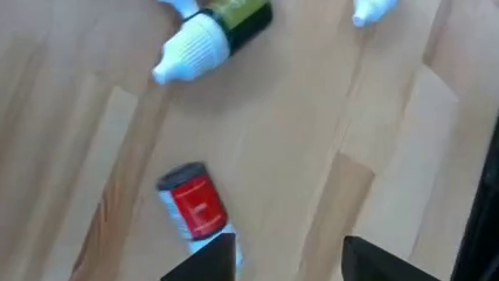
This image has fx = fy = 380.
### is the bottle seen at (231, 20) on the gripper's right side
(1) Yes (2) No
2

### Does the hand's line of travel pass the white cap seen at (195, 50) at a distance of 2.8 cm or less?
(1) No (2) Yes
1

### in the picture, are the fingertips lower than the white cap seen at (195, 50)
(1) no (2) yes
2

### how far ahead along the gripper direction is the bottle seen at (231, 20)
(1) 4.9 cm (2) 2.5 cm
1

